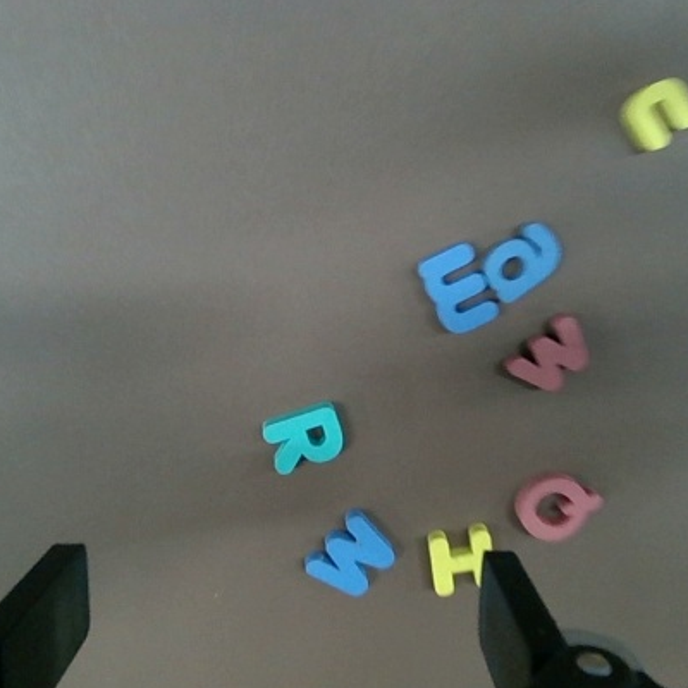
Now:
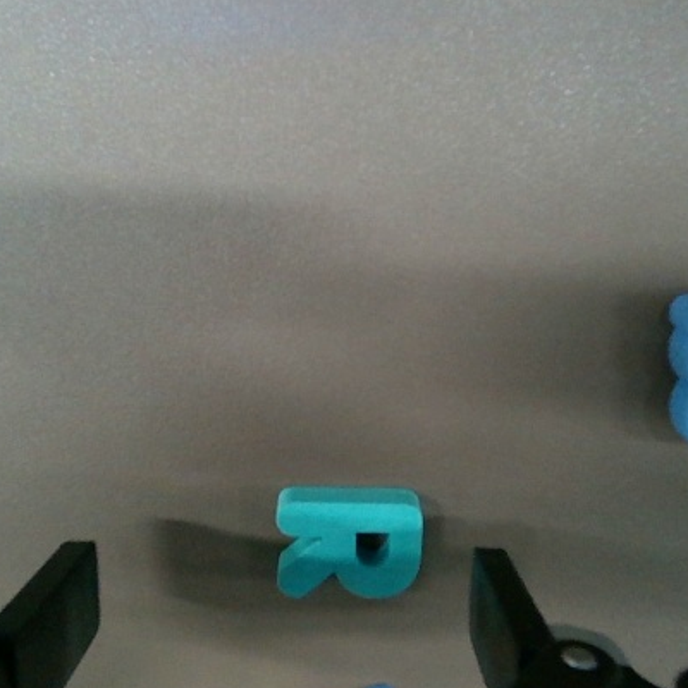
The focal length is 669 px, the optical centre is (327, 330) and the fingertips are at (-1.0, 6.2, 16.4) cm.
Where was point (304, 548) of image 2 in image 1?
[284, 447]
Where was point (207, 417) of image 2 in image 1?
[211, 398]
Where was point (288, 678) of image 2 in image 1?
[302, 521]
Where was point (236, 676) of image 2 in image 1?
[275, 529]
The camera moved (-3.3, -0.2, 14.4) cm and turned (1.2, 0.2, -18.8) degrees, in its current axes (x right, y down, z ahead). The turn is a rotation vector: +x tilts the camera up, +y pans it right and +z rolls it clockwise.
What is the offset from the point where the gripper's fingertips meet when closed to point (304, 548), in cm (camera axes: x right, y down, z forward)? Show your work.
Same point in image 1: (284, 447)
Lens distortion: small
With the camera's turn undone = (284, 447) rotated by (-1.2, -0.2, 18.8) degrees = (244, 441)
Parallax in y = 441 - 548 = -107 px
Pixels from centre = 441 - 330 = 111 px
Depth = (focal length * move down - pixels from centre * move ahead) / parallax = (669 * (-0.2) - 111 * 14.4) / (-107) = (-133.8 - 1598.4) / (-107) = -1732.2 / (-107) = 16.2 cm
Right of the camera = (x - centre x) * depth / focal length = (304 - 327) * 16.2 / 669 = -0.6 cm
Down from the camera = (y - centre y) * depth / focal length = (548 - 330) * 16.2 / 669 = 5.3 cm
Offset = (right, down, depth) - fingertips = (-0.6, 5.3, 16.2) - (-1.0, 6.2, 16.4) = (0.4, -0.9, -0.2) cm
Between the fingers? yes
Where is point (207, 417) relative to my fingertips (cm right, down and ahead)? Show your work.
Same point in image 1: (211, 398)
Lens distortion: small
With the camera's turn undone = (211, 398) rotated by (-1.2, -0.2, 18.8) degrees = (190, 370)
Parallax in y = 370 - 417 = -47 px
Pixels from centre = 370 - 330 = 40 px
Depth = (focal length * move down - pixels from centre * move ahead) / parallax = (669 * (-0.2) - 40 * 14.4) / (-47) = (-133.8 - 576) / (-47) = -709.8 / (-47) = 15.1 cm
Right of the camera = (x - centre x) * depth / focal length = (207 - 327) * 15.1 / 669 = -2.7 cm
Down from the camera = (y - centre y) * depth / focal length = (417 - 330) * 15.1 / 669 = 2.0 cm
Offset = (right, down, depth) - fingertips = (-2.7, 2.0, 15.1) - (-1.0, 6.2, 16.4) = (-1.7, -4.2, -1.3) cm
Between the fingers? no
